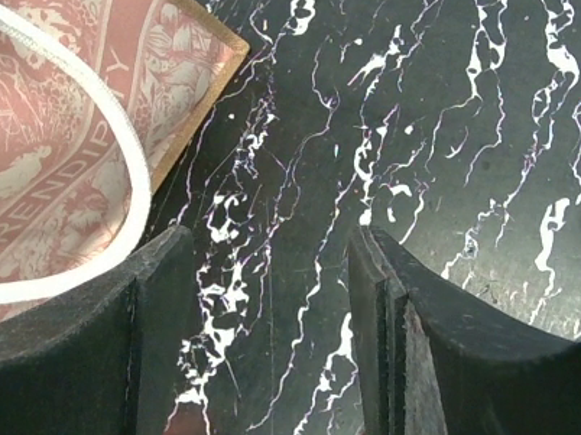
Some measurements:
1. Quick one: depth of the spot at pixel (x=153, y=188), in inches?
Roughly 19.6 inches from the viewpoint.
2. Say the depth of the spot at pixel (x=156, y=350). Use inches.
It's about 4.3 inches away.
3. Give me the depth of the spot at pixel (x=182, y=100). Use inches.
It's roughly 18.3 inches from the lens.
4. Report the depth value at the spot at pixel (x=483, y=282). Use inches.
Maybe 15.6 inches.
